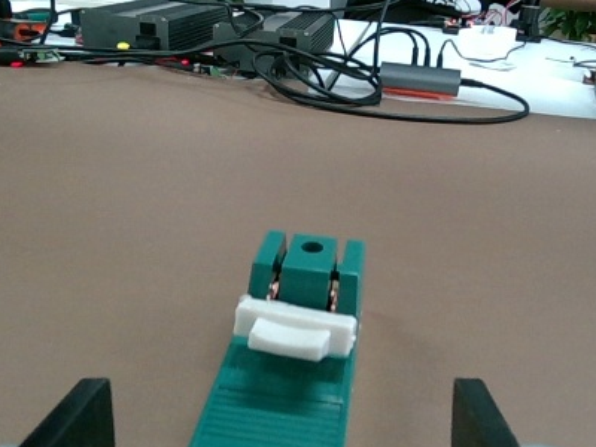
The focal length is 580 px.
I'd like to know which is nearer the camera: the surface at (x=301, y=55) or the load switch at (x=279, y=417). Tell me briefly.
The load switch at (x=279, y=417), it seems.

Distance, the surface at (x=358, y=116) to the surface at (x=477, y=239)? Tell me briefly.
Close to 9.8 inches.

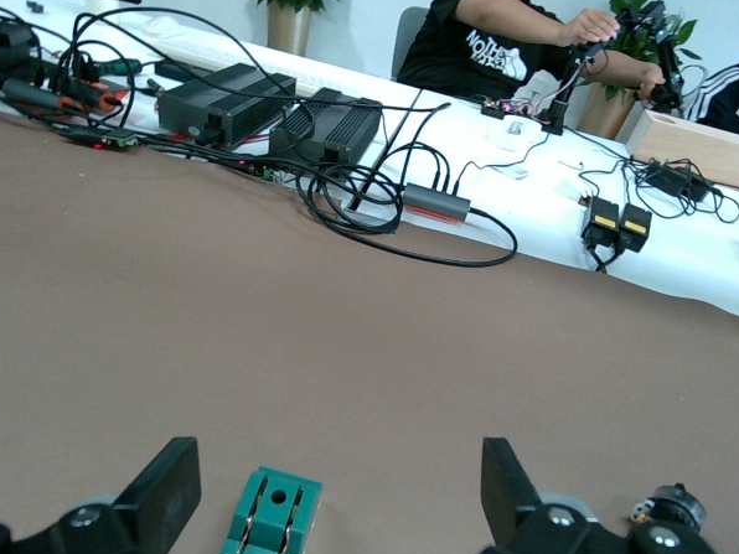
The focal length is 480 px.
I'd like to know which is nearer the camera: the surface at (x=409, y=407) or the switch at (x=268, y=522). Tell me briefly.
The switch at (x=268, y=522), it seems.

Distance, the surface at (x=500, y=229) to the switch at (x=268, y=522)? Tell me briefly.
Close to 21.1 inches.

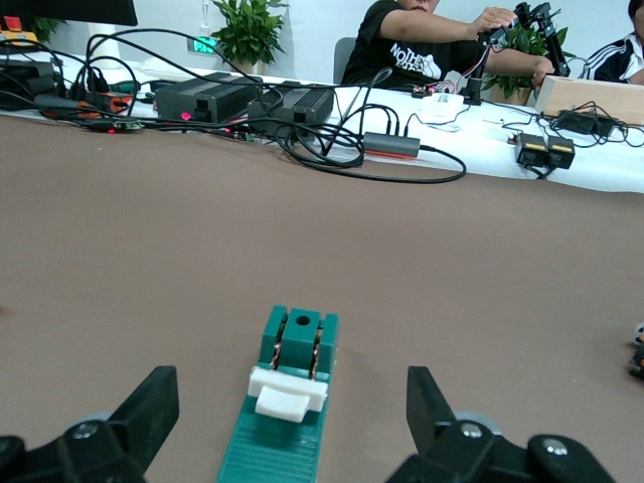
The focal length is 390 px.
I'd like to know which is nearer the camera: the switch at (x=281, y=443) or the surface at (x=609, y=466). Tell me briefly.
The switch at (x=281, y=443), it seems.

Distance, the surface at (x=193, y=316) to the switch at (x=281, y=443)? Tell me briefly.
Close to 5.6 inches.

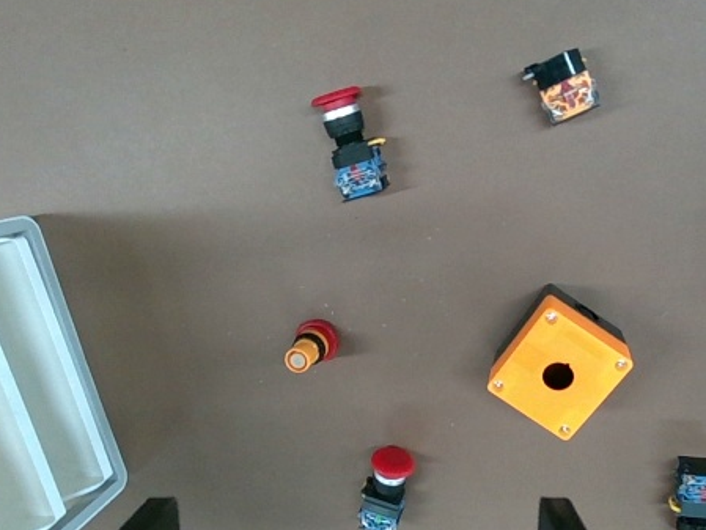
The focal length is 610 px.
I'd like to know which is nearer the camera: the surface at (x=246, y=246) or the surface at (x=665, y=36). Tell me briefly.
The surface at (x=665, y=36), it seems.

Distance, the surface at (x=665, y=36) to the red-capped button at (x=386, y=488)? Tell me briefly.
Close to 16.1 inches.

